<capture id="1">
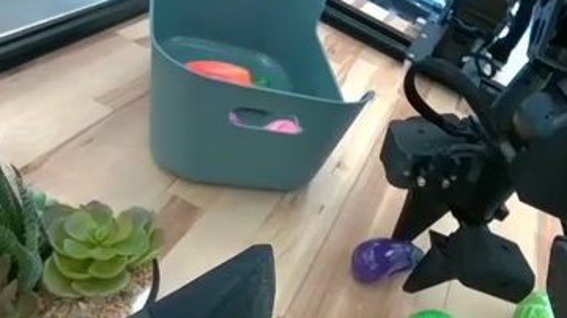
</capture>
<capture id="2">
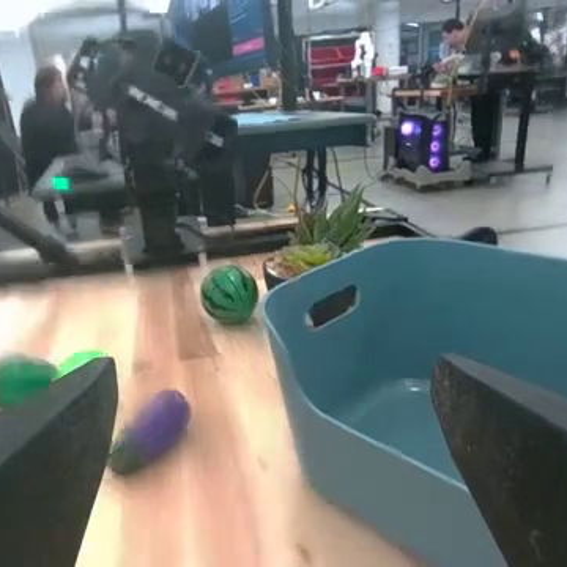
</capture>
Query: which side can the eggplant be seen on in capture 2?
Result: left
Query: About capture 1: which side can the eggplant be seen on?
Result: right
